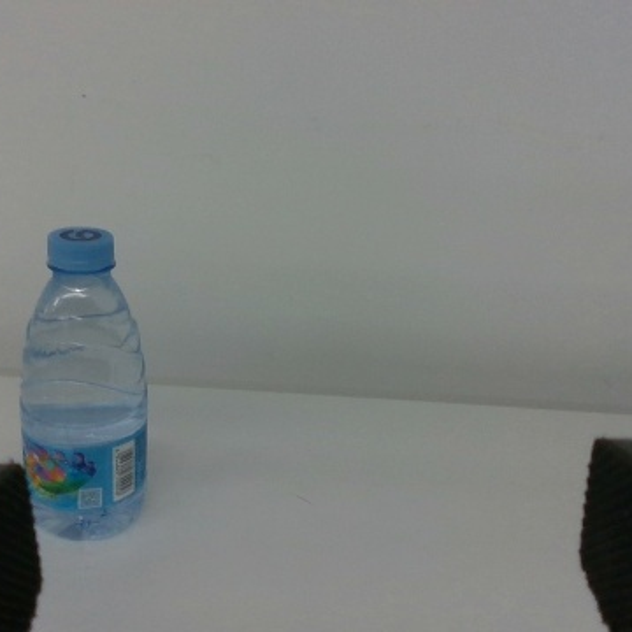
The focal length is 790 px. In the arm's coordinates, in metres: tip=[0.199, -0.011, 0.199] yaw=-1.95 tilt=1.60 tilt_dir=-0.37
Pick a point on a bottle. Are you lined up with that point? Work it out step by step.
Bottle: pixel (81, 362)
Going straight down, the gripper lands: below the picture
Offset right in the picture ~ -0.104 m
Offset up in the picture ~ 0.283 m
Picture right, in the arm's axes = (cos(yaw), sin(yaw)) = (cos(-1.95), sin(-1.95)) = (-0.370, -0.929)
Picture up, in the arm's axes = (-sin(yaw), cos(yaw)) = (0.929, -0.370)
Move = offset right * picture right + offset up * picture up = -0.104 * (-0.370, -0.929) + 0.283 * (0.929, -0.370) = (0.301, -0.008) m
New position = tip + move = (0.199, -0.011) + (0.301, -0.008) = (0.500, -0.019) m
Distance to move = sqrt(0.301**2 + (-0.008)**2) = 0.301 m
Lined up (within 0.02 m)? 0.301 >= 0.02, so no
